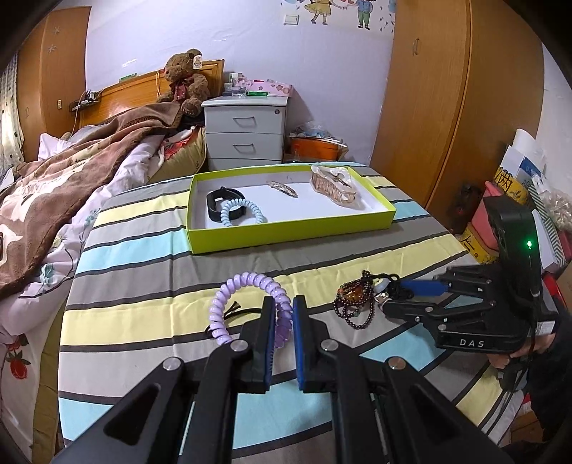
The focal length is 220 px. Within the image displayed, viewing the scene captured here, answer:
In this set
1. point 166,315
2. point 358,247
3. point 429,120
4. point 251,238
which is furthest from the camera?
point 429,120

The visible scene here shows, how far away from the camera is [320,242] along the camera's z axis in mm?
269

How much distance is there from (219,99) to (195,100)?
136mm

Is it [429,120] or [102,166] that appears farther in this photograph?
[429,120]

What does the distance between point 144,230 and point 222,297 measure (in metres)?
0.199

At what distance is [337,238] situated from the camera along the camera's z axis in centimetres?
27.7

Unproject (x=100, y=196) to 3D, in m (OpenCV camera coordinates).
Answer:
(-0.472, -0.129, 0.416)

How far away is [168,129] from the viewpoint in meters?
0.822

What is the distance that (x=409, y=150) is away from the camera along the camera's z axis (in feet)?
2.766

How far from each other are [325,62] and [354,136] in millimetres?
561

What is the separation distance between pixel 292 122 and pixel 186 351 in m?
1.461

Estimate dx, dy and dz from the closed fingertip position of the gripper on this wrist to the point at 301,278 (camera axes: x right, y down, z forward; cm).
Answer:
(2.0, -0.1, 9.5)

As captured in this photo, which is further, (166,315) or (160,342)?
(166,315)

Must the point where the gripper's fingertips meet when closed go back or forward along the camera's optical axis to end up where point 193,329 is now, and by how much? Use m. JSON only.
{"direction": "forward", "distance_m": 0.041}

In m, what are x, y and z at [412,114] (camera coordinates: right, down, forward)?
(0.608, -0.614, 0.761)

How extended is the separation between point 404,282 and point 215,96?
139.6cm

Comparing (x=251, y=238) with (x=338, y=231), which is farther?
(x=338, y=231)

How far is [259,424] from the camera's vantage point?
0.120 meters

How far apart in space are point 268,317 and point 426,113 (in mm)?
1003

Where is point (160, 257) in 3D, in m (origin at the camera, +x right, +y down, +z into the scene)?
(-0.143, 0.014, 0.228)

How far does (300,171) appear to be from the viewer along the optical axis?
0.368 metres

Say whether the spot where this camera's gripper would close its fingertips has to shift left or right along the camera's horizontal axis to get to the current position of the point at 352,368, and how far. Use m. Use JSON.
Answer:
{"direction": "right", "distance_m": 0.025}

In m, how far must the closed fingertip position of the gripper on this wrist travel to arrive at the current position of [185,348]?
0.101

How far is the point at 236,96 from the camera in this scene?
951mm

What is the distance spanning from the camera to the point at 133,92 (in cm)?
104.3

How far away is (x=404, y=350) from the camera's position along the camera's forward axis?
0.167m

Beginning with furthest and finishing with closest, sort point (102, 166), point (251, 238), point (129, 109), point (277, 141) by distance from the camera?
point (129, 109) → point (277, 141) → point (102, 166) → point (251, 238)
